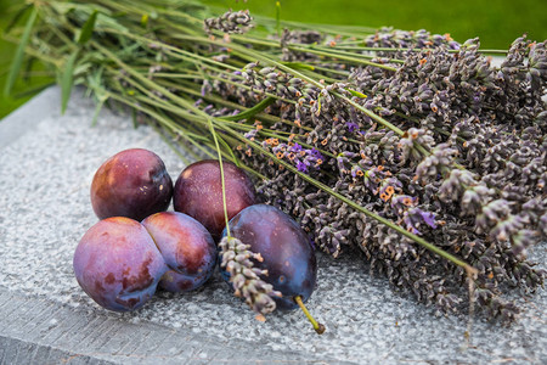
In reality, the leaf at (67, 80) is 0.8 centimeters wide.
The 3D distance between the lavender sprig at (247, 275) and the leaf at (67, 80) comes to 28.3 centimeters.
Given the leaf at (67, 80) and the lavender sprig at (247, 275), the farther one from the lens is the leaf.
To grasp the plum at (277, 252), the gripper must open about 3.9 centimeters.
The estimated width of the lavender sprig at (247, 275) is 1.4 centimeters.
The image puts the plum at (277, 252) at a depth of 33.8 centimeters.
